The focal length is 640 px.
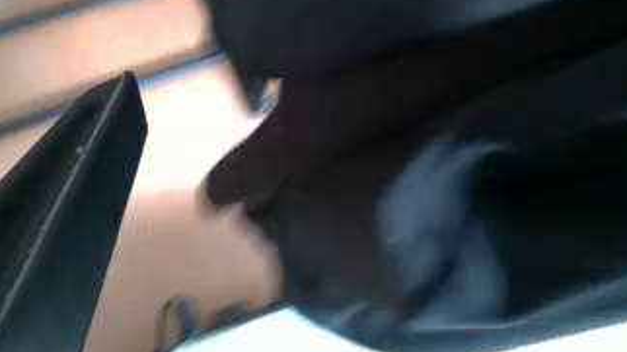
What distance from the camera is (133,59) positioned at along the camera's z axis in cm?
112.8

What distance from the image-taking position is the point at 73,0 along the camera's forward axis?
1.114 metres

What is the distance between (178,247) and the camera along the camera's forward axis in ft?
3.638

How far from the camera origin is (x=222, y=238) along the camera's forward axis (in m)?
1.131

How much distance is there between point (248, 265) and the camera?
113.7 centimetres
